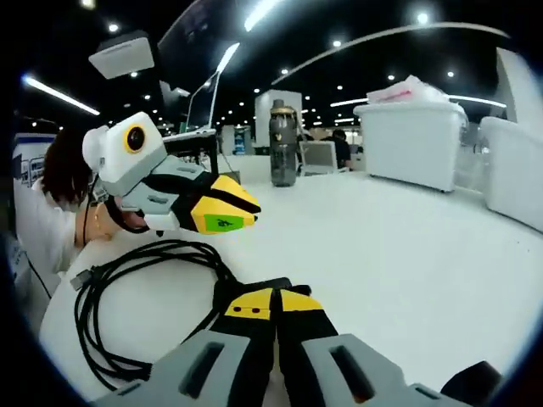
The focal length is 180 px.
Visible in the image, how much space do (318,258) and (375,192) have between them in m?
0.303

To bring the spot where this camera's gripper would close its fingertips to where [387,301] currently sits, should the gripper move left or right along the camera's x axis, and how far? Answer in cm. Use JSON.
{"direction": "right", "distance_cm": 7.1}

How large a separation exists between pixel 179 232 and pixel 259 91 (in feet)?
17.408

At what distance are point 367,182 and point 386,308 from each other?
44.0 cm

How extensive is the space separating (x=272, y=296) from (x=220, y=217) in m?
0.067

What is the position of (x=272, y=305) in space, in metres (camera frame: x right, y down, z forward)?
(-0.005, 0.059, 0.092)

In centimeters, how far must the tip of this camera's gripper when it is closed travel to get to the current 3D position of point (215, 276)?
7.1

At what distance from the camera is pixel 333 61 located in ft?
9.516

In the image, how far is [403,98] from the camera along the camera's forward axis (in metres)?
0.400

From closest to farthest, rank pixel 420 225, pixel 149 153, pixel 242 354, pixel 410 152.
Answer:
1. pixel 242 354
2. pixel 149 153
3. pixel 420 225
4. pixel 410 152

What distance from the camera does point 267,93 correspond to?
424.5cm

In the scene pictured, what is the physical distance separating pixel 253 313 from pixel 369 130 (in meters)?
0.659

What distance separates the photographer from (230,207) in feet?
0.437

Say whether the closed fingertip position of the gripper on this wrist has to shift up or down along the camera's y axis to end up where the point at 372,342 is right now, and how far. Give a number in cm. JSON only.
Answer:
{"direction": "down", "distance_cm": 3.1}

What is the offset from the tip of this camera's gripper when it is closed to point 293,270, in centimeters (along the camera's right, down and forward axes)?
(0.0, 0.4, 2.5)

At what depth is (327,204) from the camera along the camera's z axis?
0.311m

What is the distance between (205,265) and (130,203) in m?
0.093

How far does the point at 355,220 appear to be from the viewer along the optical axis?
0.811 ft

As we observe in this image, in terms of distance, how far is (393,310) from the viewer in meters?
0.096

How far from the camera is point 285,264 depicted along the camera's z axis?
15.9cm

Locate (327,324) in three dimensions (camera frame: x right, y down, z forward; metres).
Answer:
(0.021, 0.055, 0.066)

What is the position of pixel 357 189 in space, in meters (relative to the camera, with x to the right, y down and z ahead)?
(0.186, -0.035, 0.408)

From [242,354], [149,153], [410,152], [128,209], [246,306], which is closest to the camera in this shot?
[242,354]

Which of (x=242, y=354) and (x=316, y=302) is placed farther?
(x=316, y=302)

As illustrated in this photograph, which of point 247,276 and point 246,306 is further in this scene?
point 247,276

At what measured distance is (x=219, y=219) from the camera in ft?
0.419
